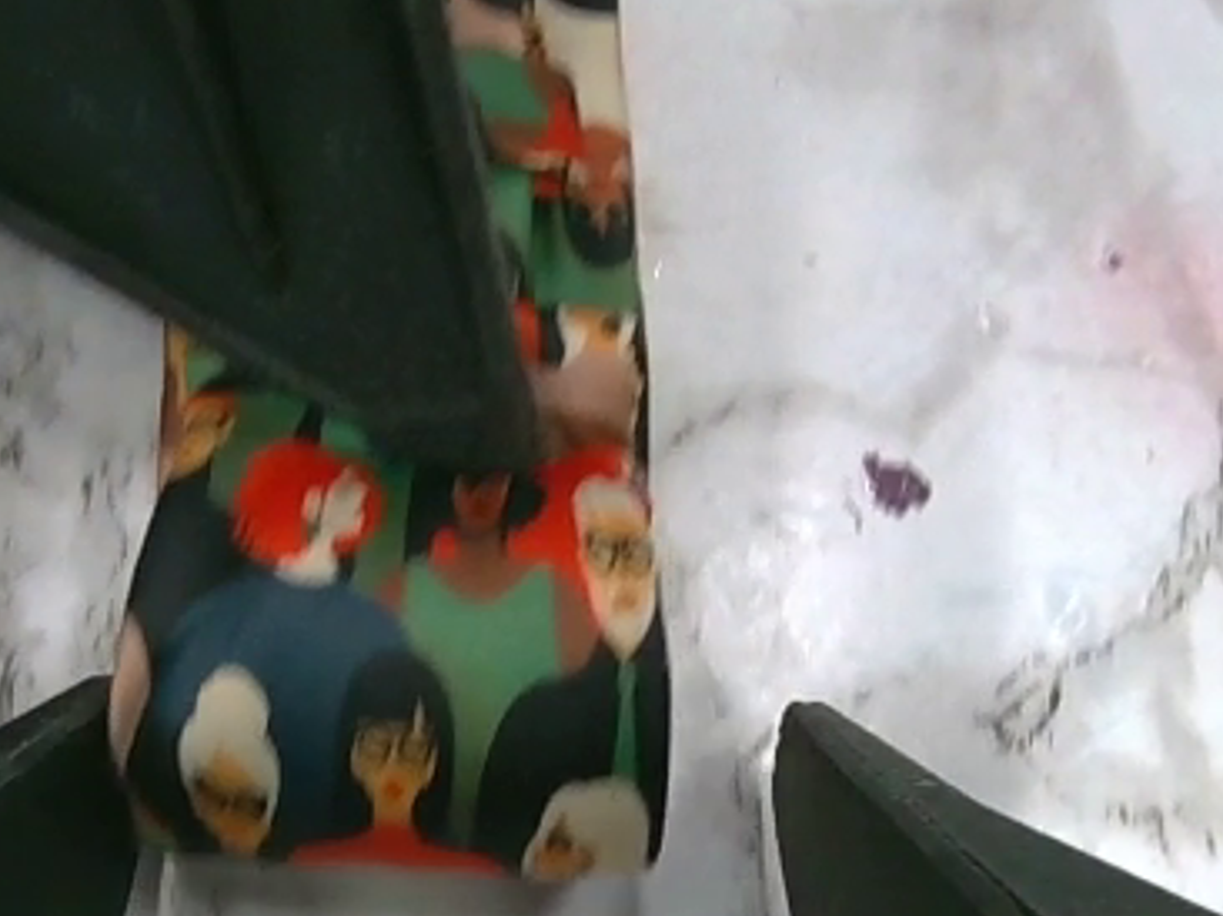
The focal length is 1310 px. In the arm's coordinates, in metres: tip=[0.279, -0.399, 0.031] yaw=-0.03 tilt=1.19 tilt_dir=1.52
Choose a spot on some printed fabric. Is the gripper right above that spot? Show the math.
Printed fabric: at (409, 660)
Spot straight below the gripper: (434, 739)
Error right in the image ≈ -0.003 m
Error up in the image ≈ 0.001 m
Image right, in the arm's axes = (cos(yaw), sin(yaw)) = (cos(-0.03), sin(-0.03)) = (1.000, -0.030)
Image up, in the arm's axes = (-sin(yaw), cos(yaw)) = (0.030, 1.000)
Move = error right × image right + error up × image up = -0.003 × (1.000, -0.030) + 0.001 × (0.030, 1.000) = (-0.003, 0.001) m
Target = tip + move = (0.279, -0.399) + (-0.003, 0.001) = (0.276, -0.398) m
Distance to move = √((-0.003)² + 0.001²) = 0.003 m
Lined up (within 0.02 m)? 0.003 < 0.02, so yes
